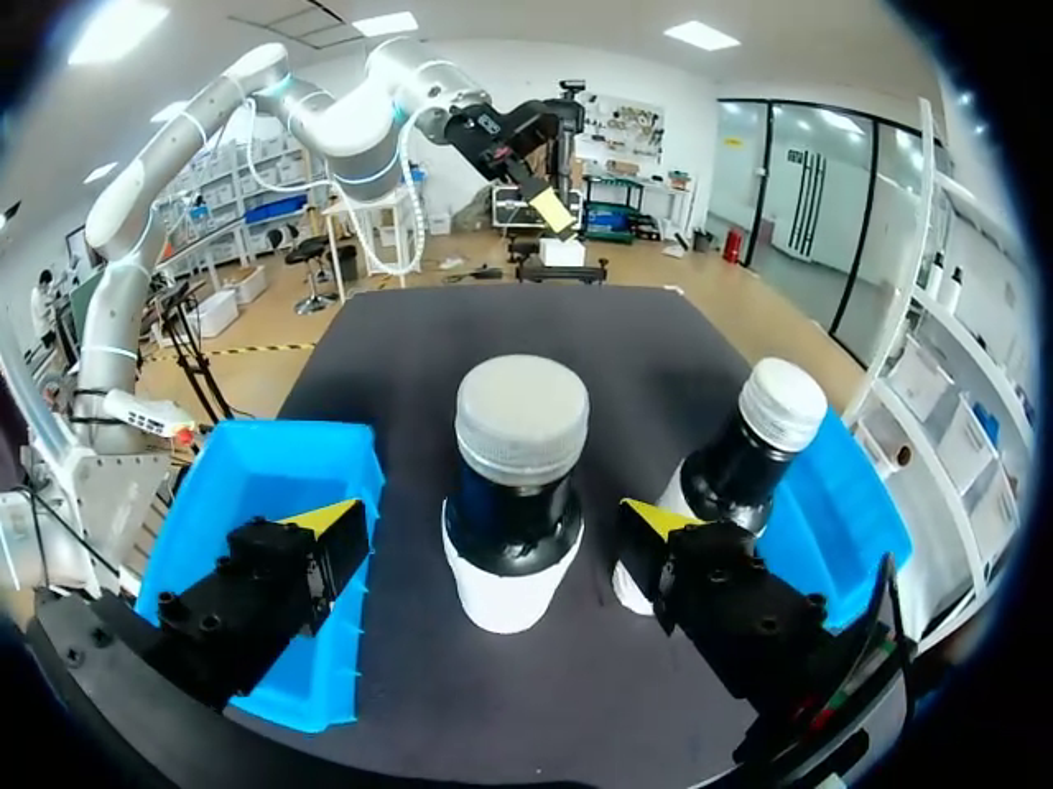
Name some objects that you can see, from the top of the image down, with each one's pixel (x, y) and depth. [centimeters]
1. white box: [290, 170]; 279.5 cm
2. white box: [440, 224]; 353.3 cm
3. red fire extinguisher: [734, 237]; 322.2 cm
4. black stool: [310, 250]; 200.5 cm
5. white box: [553, 252]; 231.1 cm
6. white box: [252, 286]; 232.6 cm
7. white box: [214, 314]; 187.1 cm

